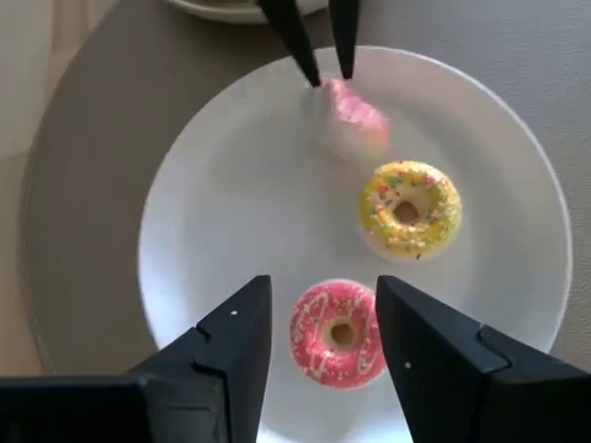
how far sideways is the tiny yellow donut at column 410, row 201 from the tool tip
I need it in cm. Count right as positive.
4.3
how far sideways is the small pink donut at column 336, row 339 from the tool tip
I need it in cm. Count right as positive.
0.8
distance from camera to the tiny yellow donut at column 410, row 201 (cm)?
18.0
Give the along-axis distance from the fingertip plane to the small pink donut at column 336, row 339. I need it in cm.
4.7
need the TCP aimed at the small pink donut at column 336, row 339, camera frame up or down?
down
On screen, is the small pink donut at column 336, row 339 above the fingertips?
no
